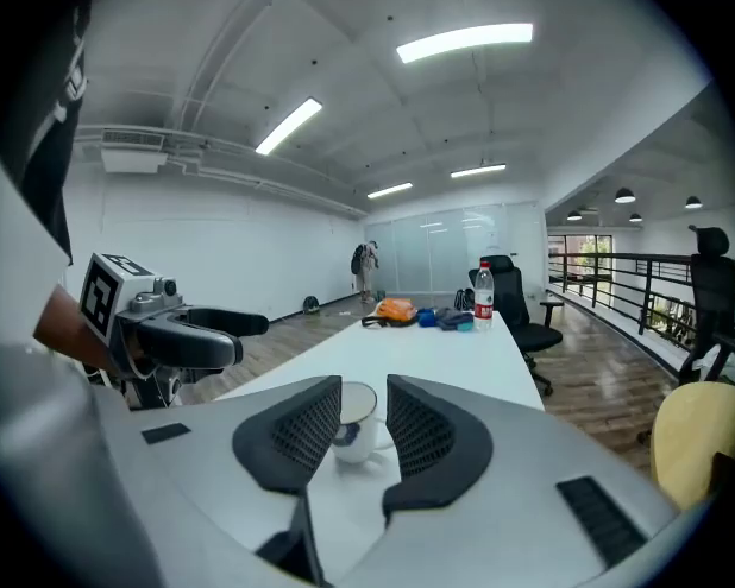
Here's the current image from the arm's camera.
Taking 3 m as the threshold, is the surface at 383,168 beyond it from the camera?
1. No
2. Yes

2. Yes

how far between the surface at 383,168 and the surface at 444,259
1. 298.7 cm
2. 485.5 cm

1. 298.7 cm

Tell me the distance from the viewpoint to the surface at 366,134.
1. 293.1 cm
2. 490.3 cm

1. 293.1 cm

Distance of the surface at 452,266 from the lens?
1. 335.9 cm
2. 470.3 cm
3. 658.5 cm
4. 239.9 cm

2. 470.3 cm

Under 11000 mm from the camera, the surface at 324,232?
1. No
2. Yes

2. Yes

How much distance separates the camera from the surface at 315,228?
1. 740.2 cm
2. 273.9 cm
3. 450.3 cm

3. 450.3 cm

